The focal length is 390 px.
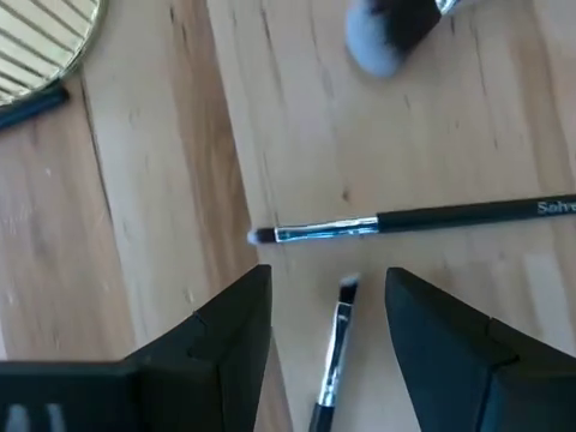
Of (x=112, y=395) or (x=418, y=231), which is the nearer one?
(x=112, y=395)

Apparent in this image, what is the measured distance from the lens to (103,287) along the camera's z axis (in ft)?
0.397

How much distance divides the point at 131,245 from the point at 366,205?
7.2 centimetres

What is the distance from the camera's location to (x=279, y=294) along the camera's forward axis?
115 millimetres

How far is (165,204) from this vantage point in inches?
4.71

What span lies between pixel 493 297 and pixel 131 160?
0.115 meters

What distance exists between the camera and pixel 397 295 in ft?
0.309

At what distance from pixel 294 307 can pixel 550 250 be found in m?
0.075

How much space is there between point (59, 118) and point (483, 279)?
13.8cm

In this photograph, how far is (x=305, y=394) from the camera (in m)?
0.114

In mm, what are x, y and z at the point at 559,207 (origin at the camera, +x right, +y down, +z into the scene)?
(77, -3, 107)

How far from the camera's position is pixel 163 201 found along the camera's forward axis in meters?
0.120

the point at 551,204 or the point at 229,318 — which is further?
the point at 551,204

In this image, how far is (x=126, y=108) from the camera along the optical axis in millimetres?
122

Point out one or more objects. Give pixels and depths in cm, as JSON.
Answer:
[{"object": "longer dark brush", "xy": [466, 216], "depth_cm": 10.9}, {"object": "small thin brush", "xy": [333, 348], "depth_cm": 11.3}]

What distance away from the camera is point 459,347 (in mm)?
67

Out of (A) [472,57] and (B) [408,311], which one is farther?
(A) [472,57]

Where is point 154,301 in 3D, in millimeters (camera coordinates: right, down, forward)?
(-41, 26, 119)
